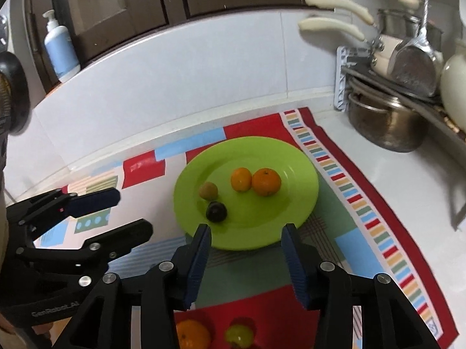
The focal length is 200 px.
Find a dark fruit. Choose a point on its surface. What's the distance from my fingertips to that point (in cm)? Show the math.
Where the fingertips would meet: at (248, 229), depth ≈ 12.9 cm
Dark fruit: at (217, 211), depth ≈ 25.1 cm
Ahead = object depth - fingertip depth = 25.1 - 12.9 = 12.2 cm
Right of the fingertips ≈ -3.8 cm
Down from the fingertips ≈ 1.1 cm
Straight-line distance = √(ahead² + right² + down²) = √(12.2² + (-3.8)² + 1.1²) = 12.8 cm
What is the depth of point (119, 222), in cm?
29.3
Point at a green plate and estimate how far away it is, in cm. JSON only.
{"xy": [255, 221], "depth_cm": 25.9}
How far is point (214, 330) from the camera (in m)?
0.168
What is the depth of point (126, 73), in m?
0.293
